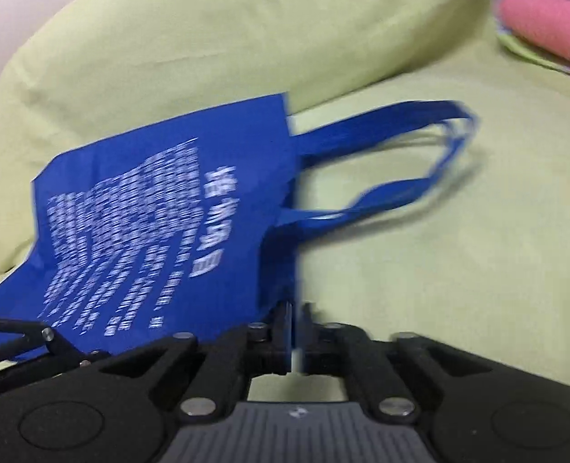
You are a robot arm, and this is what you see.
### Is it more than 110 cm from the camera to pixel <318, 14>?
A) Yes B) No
B)

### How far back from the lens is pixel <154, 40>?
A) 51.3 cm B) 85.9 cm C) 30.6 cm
A)

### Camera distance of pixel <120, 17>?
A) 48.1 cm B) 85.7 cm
A)

